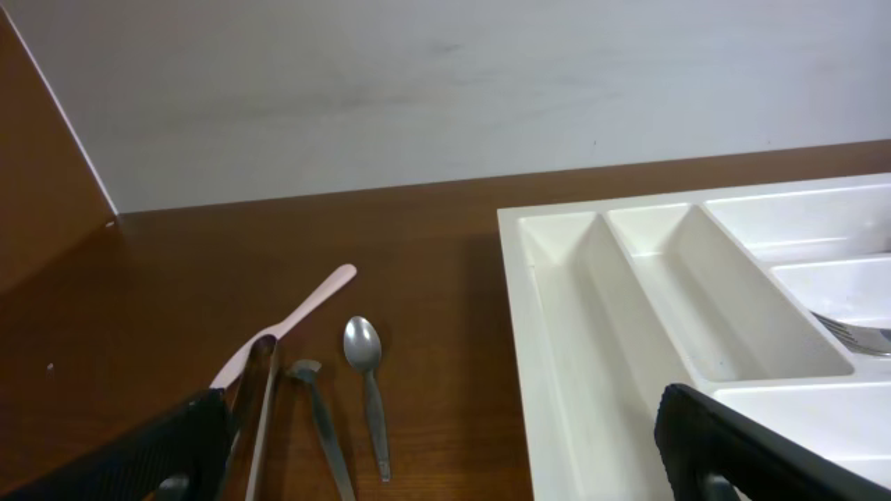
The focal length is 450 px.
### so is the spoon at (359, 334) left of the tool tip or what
yep

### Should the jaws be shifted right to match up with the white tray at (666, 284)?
yep

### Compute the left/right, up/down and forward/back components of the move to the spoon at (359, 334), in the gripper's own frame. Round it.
left: 3 in, down: 5 in and forward: 8 in

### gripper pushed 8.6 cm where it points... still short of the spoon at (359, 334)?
yep

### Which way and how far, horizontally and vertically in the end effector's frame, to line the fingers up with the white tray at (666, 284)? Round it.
right: 7 in and down: 5 in

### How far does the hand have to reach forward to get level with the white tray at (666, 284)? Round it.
about 10 in

